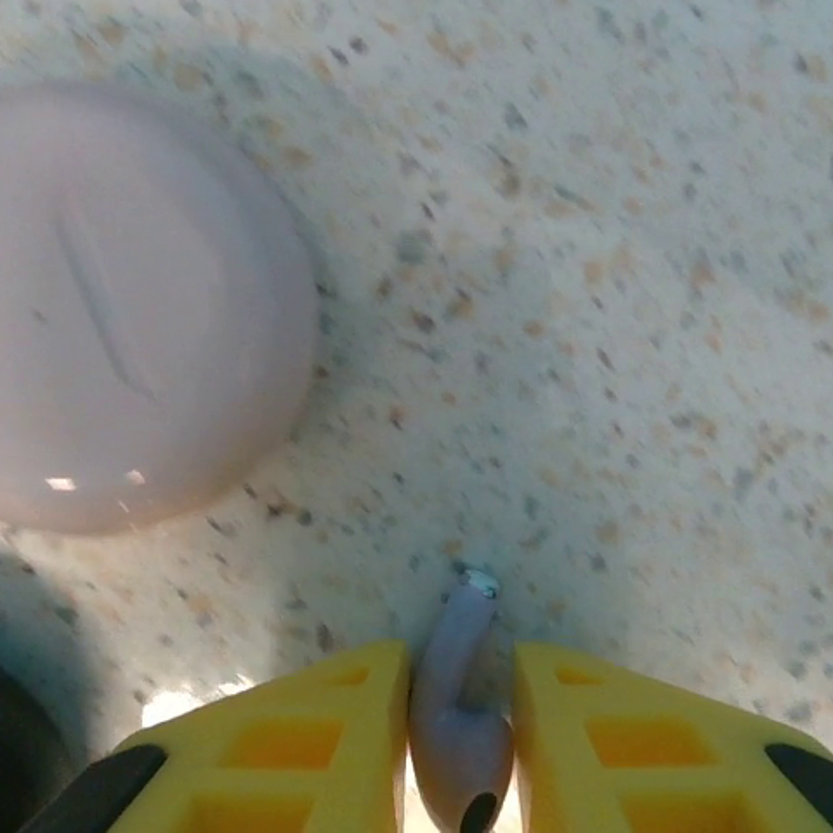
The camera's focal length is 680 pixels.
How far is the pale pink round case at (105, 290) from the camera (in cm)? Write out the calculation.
True span ≈ 4.8 cm
Edges: (105, 85), (105, 531)
Apparent span = 531 − 85 = 446 px
Distance from the camera = focal length × true span ÷ apparent span = 680 × 4.8 ÷ 446 = 7.3 cm
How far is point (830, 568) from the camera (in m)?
0.094
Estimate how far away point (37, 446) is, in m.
0.072
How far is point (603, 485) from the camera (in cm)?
9.2
